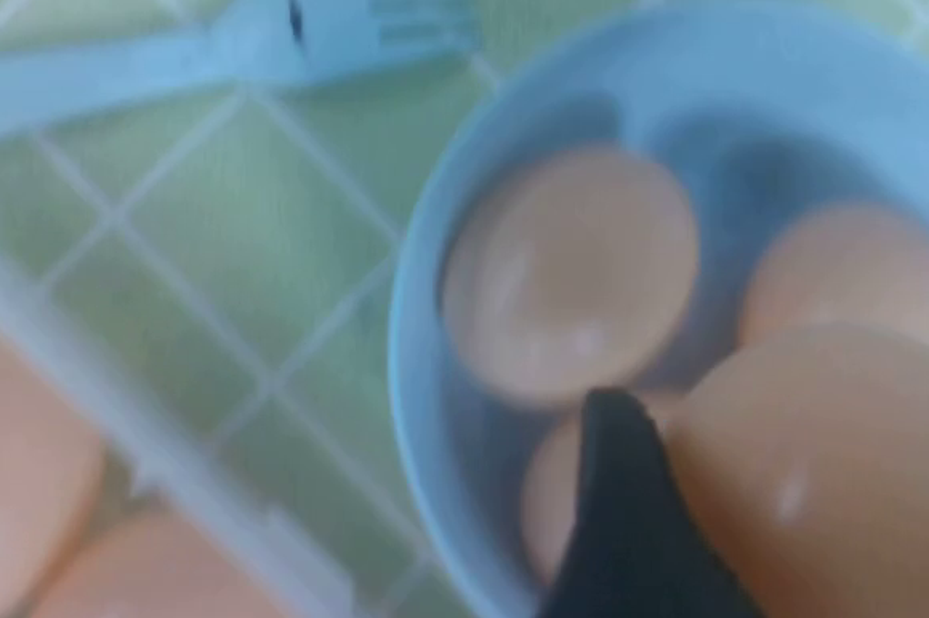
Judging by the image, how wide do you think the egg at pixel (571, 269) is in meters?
0.053 m
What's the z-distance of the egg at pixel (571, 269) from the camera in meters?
0.180 m
